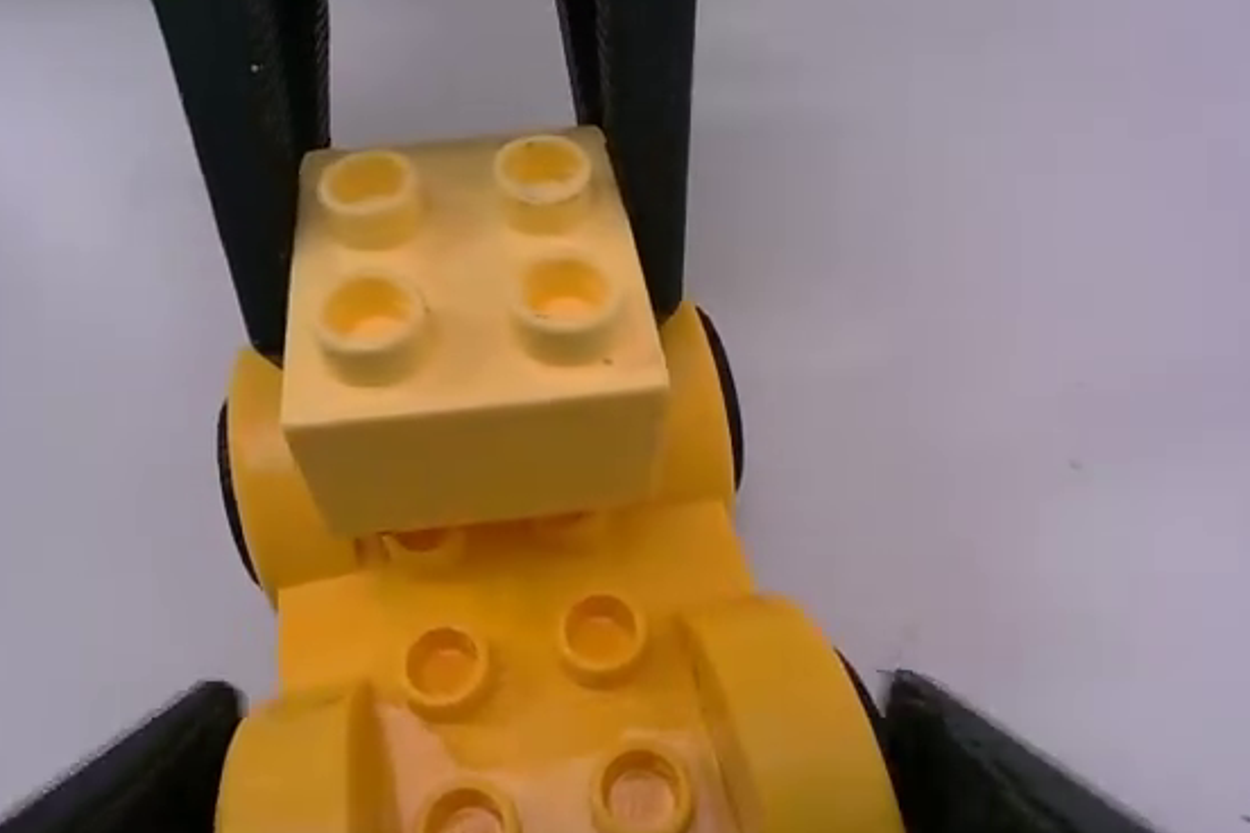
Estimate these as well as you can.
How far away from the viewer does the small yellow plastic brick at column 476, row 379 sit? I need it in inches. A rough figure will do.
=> I'd say 3 in.
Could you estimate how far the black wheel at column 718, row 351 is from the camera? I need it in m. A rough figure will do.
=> About 0.11 m from the camera.
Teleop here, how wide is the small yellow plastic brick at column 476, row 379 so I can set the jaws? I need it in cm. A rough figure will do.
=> It measures about 3 cm.
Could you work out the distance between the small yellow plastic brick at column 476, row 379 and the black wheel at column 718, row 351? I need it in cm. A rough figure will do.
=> It's about 4 cm.
